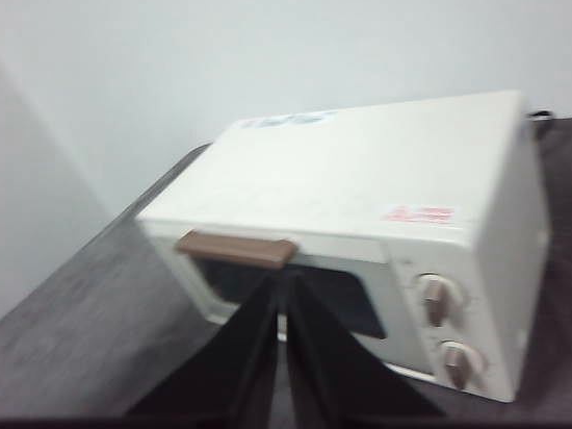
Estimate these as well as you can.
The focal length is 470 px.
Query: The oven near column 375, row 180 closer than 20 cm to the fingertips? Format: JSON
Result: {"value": false}
